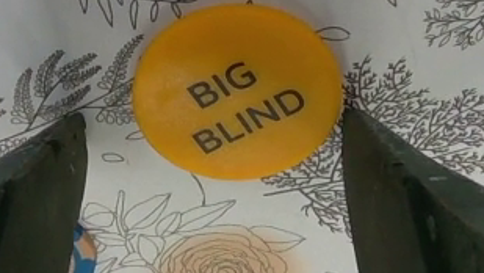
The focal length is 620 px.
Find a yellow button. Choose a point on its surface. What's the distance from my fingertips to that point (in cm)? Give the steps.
Where the fingertips would meet: at (212, 127), depth ≈ 14.9 cm
Yellow button: at (237, 98), depth ≈ 14.3 cm
Ahead = object depth - fingertip depth = 14.3 - 14.9 = -0.6 cm
Right of the fingertips ≈ 0.6 cm
Down from the fingertips ≈ -0.7 cm
Total distance = √(ahead² + right² + down²) = √((-0.6)² + 0.6² + (-0.7)²) = 1.1 cm
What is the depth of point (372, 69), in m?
0.143
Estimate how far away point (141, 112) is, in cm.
14.5
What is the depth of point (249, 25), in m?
0.136
